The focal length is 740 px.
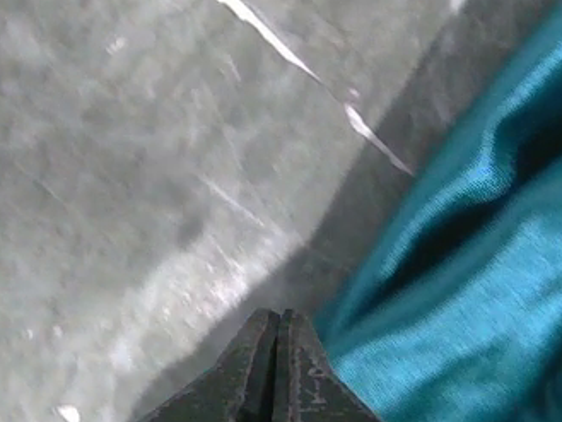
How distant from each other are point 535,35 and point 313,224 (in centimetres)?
7.4

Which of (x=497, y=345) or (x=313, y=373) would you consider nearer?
(x=313, y=373)

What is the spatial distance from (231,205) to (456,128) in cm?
6.1

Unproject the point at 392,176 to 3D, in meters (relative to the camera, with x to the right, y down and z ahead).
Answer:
(0.030, -0.009, 0.195)

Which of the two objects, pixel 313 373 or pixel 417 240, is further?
pixel 417 240

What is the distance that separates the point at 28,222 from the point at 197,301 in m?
0.044

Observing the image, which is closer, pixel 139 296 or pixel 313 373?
pixel 313 373

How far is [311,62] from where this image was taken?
18.0 cm

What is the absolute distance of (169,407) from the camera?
9.3cm

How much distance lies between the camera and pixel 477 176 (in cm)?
17.8

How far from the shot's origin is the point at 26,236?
0.166 meters

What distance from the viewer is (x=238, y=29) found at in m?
0.172

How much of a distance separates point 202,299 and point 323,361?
7.7cm

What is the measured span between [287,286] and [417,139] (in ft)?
0.170

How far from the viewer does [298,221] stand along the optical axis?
18.9 centimetres

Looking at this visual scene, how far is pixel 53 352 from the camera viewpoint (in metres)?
0.175

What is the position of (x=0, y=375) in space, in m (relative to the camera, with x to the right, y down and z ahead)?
(-0.065, 0.038, 0.172)

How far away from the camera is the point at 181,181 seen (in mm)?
175

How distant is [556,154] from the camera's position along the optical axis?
191 mm

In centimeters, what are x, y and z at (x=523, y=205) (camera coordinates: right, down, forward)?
(5.9, -0.1, 17.8)

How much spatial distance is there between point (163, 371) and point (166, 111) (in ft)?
0.212
